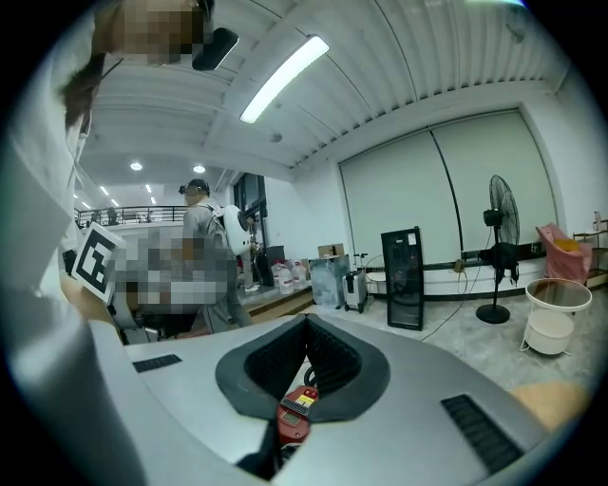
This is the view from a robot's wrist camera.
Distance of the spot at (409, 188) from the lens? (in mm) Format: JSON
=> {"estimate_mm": 1904}
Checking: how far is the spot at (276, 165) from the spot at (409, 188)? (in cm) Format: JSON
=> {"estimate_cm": 268.9}
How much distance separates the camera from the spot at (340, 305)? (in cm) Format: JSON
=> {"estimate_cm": 213.5}
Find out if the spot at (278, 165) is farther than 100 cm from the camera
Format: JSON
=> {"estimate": true}
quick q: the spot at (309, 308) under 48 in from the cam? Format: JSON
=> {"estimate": false}
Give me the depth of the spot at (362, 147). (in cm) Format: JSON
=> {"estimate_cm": 225.5}
